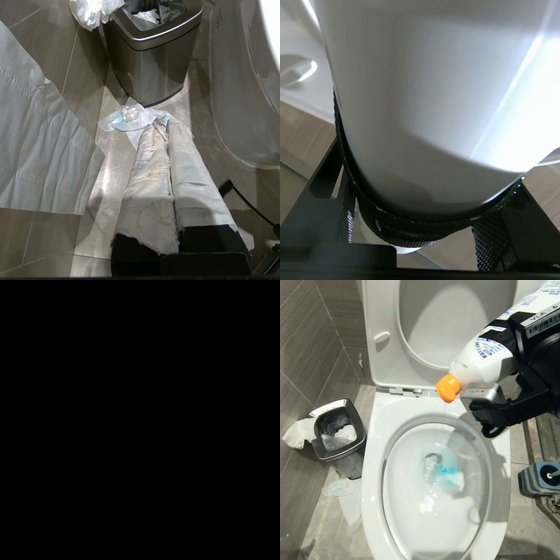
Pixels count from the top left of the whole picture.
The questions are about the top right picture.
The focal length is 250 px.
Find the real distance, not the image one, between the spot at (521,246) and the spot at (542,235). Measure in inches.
Estimated: 0.4 inches.
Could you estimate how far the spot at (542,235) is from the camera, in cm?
Somewhere near 7.7 centimeters.
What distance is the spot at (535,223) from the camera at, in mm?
Around 80 millimeters.
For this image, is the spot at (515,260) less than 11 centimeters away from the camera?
Yep
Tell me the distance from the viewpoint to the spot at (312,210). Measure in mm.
I'd estimate 72 millimeters.
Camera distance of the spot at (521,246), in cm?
Roughly 7.3 centimeters from the viewpoint.
